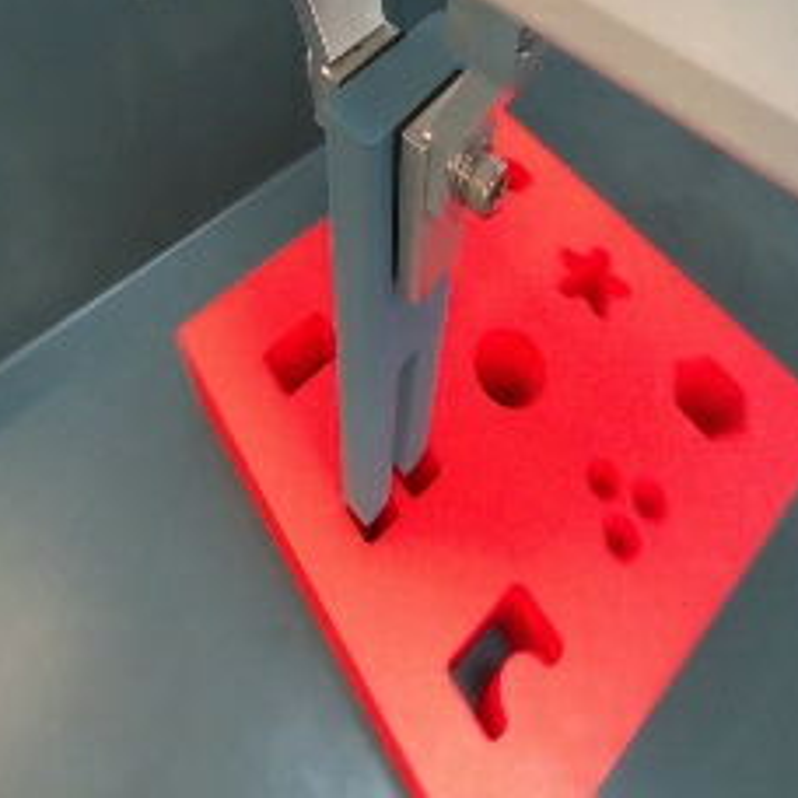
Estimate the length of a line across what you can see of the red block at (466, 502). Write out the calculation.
Actual size ≈ 23.5 cm
Opposite edges: (308, 595), (747, 340)
Apparent size = √((747 - 308)² + (595 - 340)²) = 508 px
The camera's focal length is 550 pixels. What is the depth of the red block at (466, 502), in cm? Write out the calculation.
Depth = focal length × actual size / apparent size = 550 × 23.5 / 508 = 25.4 cm
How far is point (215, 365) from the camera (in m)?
0.266
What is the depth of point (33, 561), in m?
0.274
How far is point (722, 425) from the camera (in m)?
0.271
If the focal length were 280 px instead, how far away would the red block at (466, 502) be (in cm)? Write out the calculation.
Depth = focal length × actual size / apparent size = 280 × 23.5 / 508 = 13.0 cm
